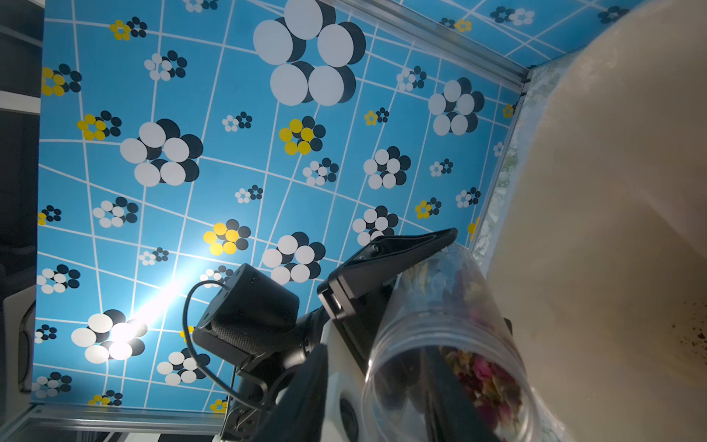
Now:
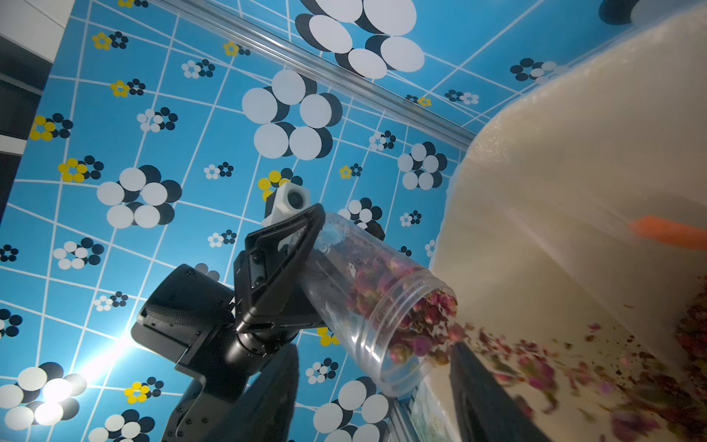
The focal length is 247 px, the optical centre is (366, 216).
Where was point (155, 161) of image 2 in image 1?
[171, 114]
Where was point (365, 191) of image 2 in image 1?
[392, 139]
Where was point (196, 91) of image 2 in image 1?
[202, 28]
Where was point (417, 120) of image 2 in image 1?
[451, 50]
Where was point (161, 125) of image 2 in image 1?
[171, 72]
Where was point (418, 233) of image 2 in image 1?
[449, 183]
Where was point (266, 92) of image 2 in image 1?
[279, 25]
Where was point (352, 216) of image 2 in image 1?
[379, 166]
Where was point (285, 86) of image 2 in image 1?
[299, 15]
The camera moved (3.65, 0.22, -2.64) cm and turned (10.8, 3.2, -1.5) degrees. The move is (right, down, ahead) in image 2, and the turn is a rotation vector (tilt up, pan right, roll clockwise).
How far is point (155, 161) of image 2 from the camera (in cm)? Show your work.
Match in image 1: (171, 114)
Lens distortion: small
Corrected for the turn = (171, 114) rotated by (-10.8, -3.2, 1.5) degrees = (163, 157)
Shift in x = 163 - 155 = 8 px, too small to triangulate
Depth by eye ≈ 54.8 cm
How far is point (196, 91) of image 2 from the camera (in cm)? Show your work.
Match in image 1: (202, 28)
Lens distortion: small, but non-square pixels can throw off triangulation
Depth by eye ≈ 55.5 cm
